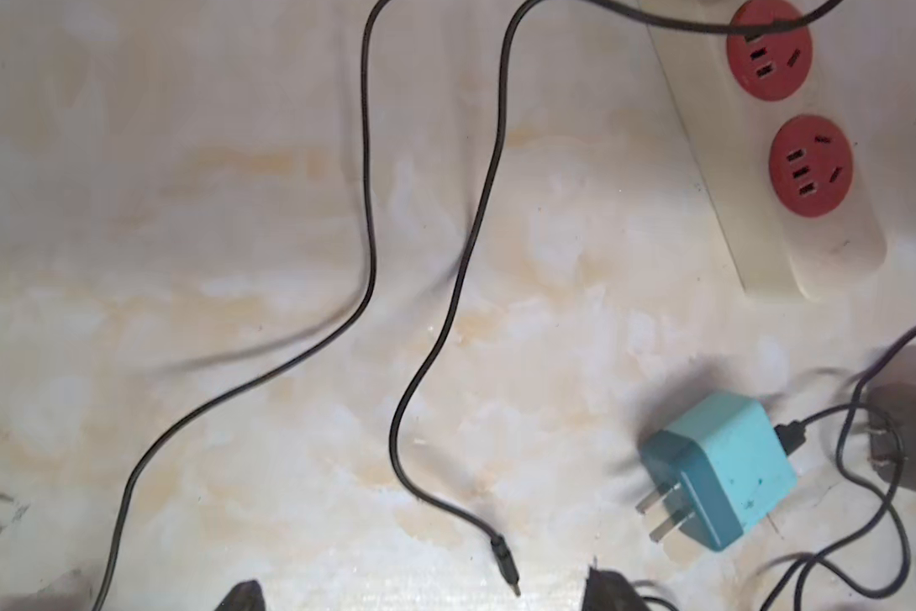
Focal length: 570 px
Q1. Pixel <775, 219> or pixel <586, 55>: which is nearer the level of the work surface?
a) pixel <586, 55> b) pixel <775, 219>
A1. a)

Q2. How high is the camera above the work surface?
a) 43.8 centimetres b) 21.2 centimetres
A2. b)

